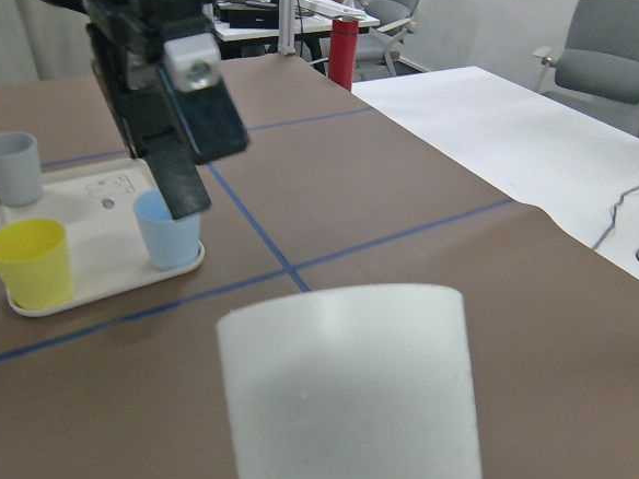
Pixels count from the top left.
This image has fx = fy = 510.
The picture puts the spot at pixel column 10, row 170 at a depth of six hundred sixty-eight millimetres.
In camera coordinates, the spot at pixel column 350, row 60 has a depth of one thousand two hundred thirty millimetres.
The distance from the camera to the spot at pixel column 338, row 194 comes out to seven hundred ninety millimetres.
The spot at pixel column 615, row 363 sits five hundred forty-two millimetres from the camera.
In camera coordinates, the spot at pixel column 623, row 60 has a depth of two thousand two hundred fifty-eight millimetres.
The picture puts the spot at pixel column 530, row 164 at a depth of one thousand one hundred thirty-three millimetres.
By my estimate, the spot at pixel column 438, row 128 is one thousand two hundred sixty-four millimetres from the camera.
